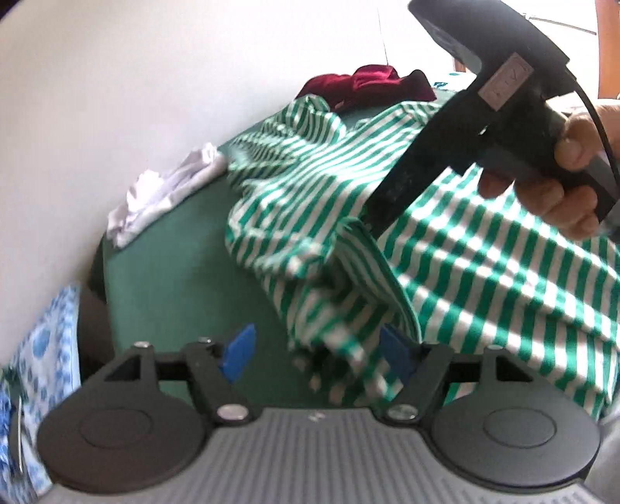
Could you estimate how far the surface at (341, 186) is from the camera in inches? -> ~11.7 inches
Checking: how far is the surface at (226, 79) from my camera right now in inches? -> ~22.9 inches
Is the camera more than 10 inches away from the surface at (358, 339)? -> no
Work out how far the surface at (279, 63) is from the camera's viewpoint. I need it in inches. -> ~25.3 inches
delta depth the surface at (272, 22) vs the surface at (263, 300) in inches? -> ~12.1 inches
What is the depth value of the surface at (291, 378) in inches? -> ~7.9 inches
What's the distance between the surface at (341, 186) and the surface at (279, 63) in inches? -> ~22.8 inches
